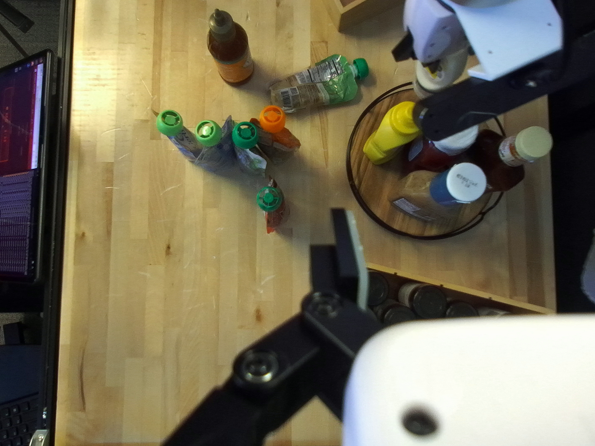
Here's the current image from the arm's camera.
### Depth to the spot at pixel 523,400, please. Use millimetres.
72 mm

### Checking: how far is the spot at pixel 158,31 from my camera right now? Use millimetres.
698 mm

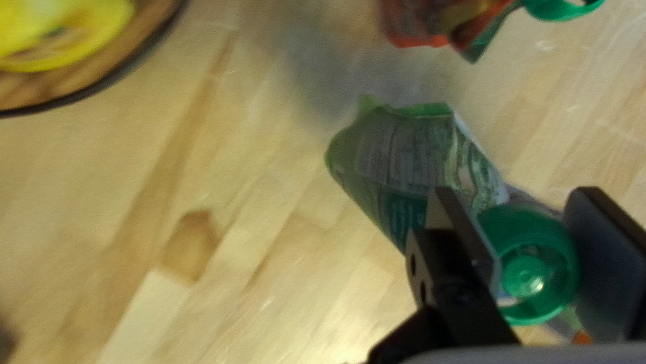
### Depth to the spot at pixel 351,114, please. Use millimetres.
337 mm

### Checking: how far is the spot at pixel 222,48 from my camera right now? Use millimetres.
311 mm

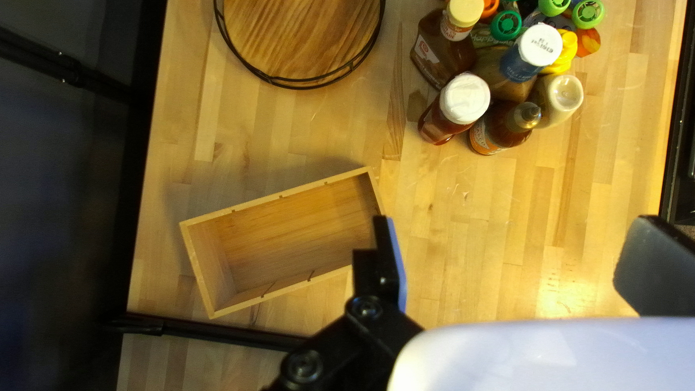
### Depth to the spot at pixel 195,380, please. Use millimetres.
616 mm

### Checking: how far is the spot at pixel 266,8 from my camera right now? Use millimetres.
600 mm

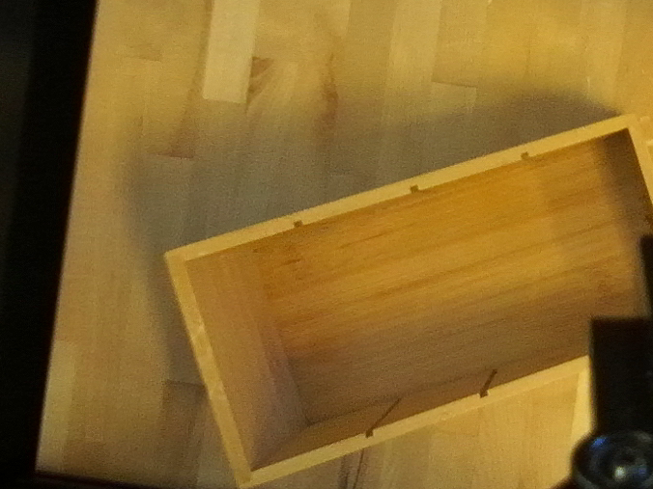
### Depth to the spot at pixel 561,267, please. Use millimetres.
595 mm

### Checking: how far is the spot at pixel 141,129 from my camera right now? Use millimetres.
667 mm

